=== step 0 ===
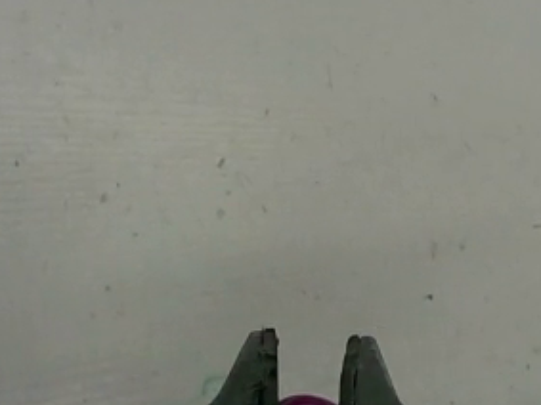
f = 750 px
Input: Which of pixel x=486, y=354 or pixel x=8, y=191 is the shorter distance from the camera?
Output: pixel x=8, y=191
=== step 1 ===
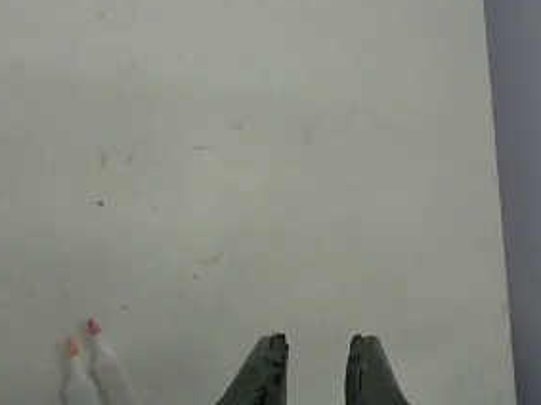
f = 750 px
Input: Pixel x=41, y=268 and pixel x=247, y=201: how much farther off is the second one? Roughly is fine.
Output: 4 inches
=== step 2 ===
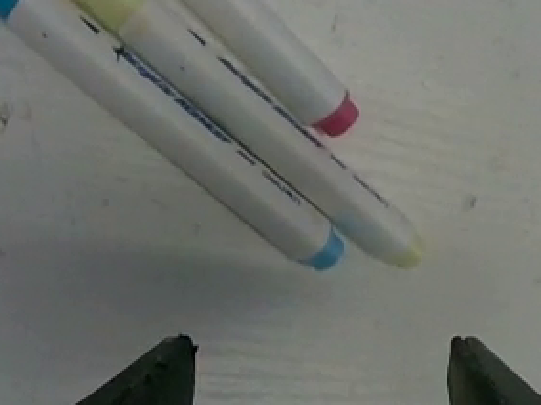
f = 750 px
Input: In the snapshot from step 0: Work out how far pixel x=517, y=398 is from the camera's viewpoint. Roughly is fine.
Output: 13 inches
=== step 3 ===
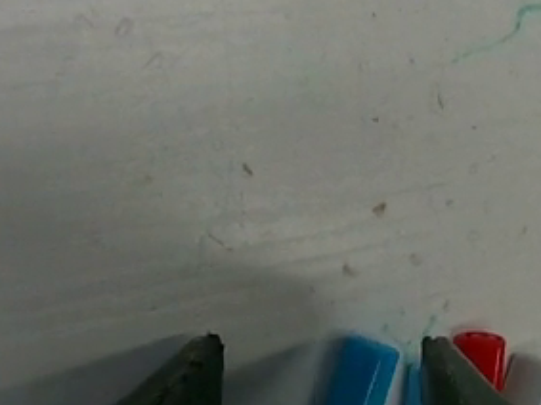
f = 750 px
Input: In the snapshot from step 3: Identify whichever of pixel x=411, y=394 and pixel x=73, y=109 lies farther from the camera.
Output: pixel x=411, y=394
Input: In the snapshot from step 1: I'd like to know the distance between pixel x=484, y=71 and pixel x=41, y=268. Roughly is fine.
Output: 20 inches
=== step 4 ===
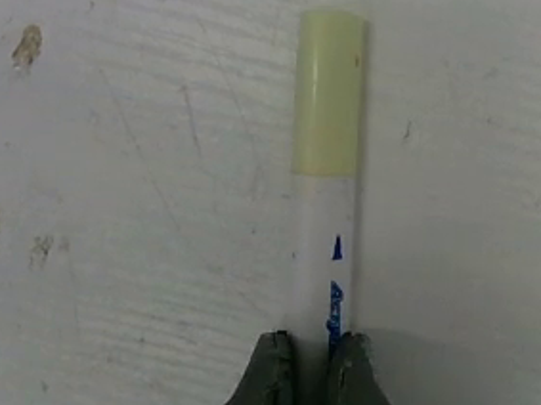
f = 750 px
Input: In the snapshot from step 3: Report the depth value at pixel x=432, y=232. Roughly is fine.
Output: 7 inches
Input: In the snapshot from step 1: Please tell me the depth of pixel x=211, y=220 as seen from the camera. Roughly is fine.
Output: 16 inches
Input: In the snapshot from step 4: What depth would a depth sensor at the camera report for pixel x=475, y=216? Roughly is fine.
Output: 6 inches
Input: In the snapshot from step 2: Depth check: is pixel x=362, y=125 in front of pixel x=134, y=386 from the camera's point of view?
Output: no
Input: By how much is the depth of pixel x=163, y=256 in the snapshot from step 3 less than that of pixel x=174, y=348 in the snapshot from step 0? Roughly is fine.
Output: 5 inches
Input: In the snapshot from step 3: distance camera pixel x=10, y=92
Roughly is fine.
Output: 5 inches
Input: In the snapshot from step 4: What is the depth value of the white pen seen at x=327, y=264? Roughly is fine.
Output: 6 inches
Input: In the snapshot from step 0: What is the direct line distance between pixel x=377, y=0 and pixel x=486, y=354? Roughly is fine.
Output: 6 inches
